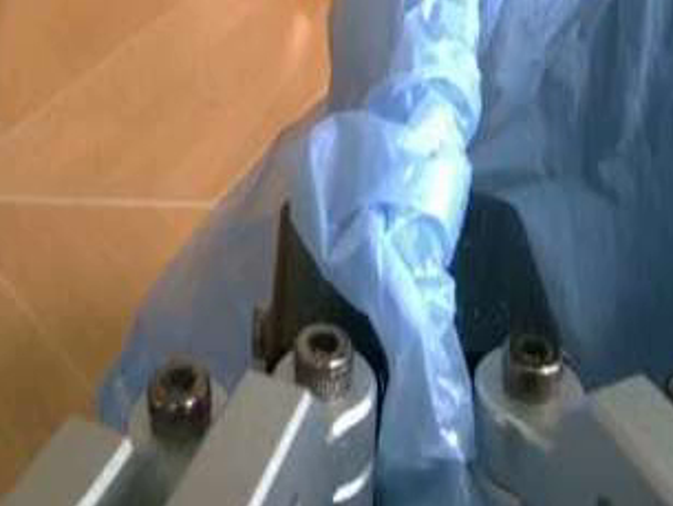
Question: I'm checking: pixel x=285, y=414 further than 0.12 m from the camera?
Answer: no

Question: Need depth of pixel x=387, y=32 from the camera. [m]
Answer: approx. 0.096 m

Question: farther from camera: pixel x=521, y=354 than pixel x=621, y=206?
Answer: no

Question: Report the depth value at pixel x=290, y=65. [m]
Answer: approx. 0.621 m

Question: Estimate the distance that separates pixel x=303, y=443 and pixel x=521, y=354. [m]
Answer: approx. 0.030 m

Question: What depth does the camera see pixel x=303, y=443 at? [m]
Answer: approx. 0.081 m

